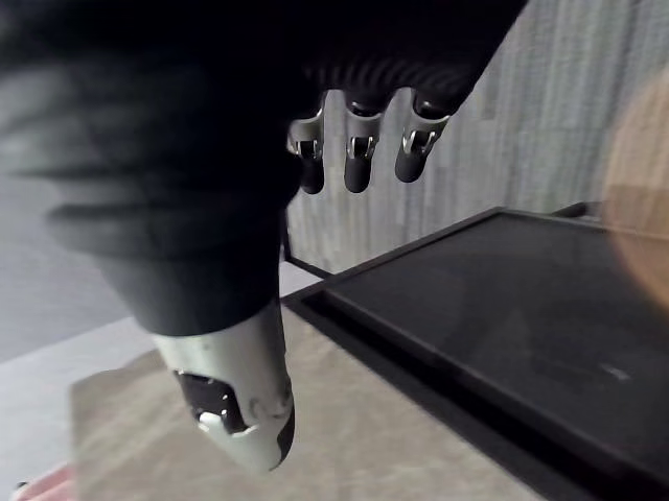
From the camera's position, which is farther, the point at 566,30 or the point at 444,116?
the point at 566,30

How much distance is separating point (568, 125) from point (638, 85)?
0.326 ft

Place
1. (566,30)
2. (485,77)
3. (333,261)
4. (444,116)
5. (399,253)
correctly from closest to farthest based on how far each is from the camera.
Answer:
(444,116) → (399,253) → (566,30) → (485,77) → (333,261)

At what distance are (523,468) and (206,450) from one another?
0.449 ft

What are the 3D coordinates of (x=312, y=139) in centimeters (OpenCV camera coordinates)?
(-0.6, -5.4, 13.8)

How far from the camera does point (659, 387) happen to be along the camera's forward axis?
0.156 meters

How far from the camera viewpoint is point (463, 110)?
647 mm

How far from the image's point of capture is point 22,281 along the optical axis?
100.9 centimetres

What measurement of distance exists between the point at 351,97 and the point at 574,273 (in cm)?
27.0

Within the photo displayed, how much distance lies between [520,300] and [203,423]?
0.246m

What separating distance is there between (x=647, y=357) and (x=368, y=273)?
19.5 cm

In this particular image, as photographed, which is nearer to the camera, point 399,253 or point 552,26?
point 399,253

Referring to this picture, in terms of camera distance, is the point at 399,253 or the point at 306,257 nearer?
the point at 399,253

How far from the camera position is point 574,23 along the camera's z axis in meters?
0.482

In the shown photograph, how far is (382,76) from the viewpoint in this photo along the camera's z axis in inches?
2.76

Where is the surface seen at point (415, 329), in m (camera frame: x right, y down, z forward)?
(0.062, 0.046, 0.215)

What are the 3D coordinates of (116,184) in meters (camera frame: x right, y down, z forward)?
(-0.030, -0.011, 0.045)

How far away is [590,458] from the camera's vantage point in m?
0.126

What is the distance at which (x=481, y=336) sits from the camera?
0.668 feet

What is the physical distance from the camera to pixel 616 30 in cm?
44.9

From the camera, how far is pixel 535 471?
0.125 m

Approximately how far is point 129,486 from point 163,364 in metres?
0.076

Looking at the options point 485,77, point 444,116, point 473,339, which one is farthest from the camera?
point 485,77
